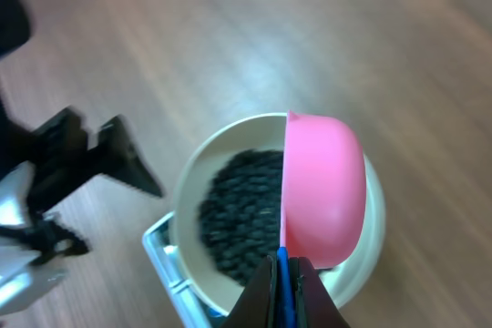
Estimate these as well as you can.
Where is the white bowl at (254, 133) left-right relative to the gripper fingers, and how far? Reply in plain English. The side offset from the fingertips to the white bowl at (254, 133) works out to 3.1 cm to the left.
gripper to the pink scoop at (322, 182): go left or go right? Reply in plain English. Relative to my fingers, the pink scoop at (322, 182) is on my right.
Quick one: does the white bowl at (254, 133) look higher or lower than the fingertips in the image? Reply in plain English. The white bowl at (254, 133) is higher in the image.
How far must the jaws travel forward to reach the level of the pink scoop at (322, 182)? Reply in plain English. Counting only the direction the gripper points, the pink scoop at (322, 182) is ahead of the jaw tips by 3.6 cm.
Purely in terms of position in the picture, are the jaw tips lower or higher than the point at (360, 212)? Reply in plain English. The jaw tips are lower in the picture.
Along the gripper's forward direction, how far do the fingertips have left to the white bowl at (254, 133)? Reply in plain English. Measured along the approach axis, the fingertips are short of the white bowl at (254, 133) by 19.1 cm.
